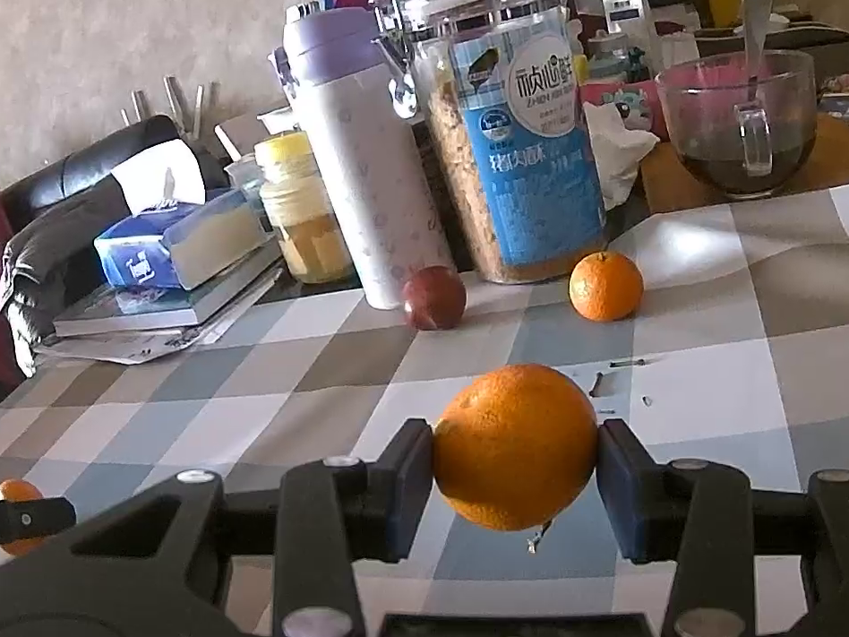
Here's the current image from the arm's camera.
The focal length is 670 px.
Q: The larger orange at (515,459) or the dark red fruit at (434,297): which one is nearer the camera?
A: larger orange
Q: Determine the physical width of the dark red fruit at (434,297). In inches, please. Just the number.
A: 1.4
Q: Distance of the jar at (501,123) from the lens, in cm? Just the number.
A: 35.8
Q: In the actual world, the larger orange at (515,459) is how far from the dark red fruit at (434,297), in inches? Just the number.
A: 9.7
